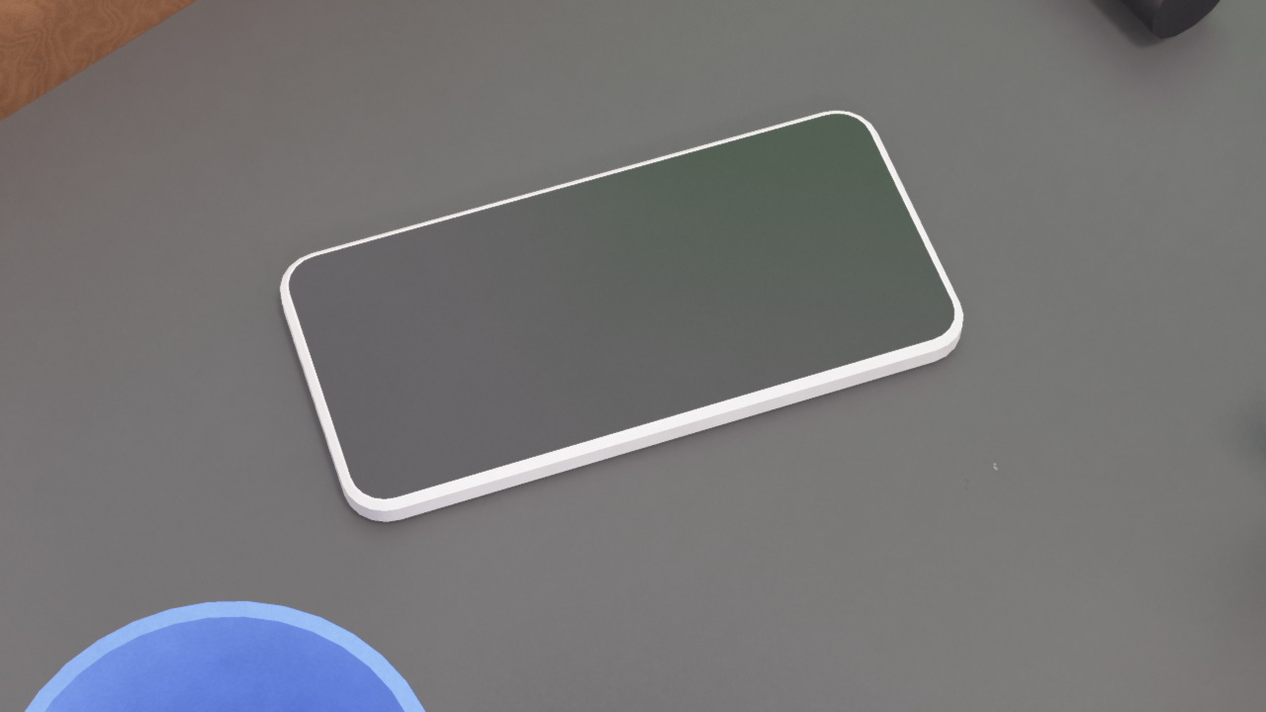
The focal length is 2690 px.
Give the depth of the point at 750,121 relative to the camera. (in millimetres)
Approx. 652 mm

Can you tell how far the phone at 615,313 is from the camera? (in millimetres)
Approx. 612 mm

How far does the point at 576,420 lie from the point of view of this shot? (in millimetres)
Approx. 597 mm

dist the point at 420,164 to the phone at 615,313? (in millimetres)
Approx. 67 mm

Which is further into the scene, the point at 936,327 or the point at 68,34?
The point at 68,34

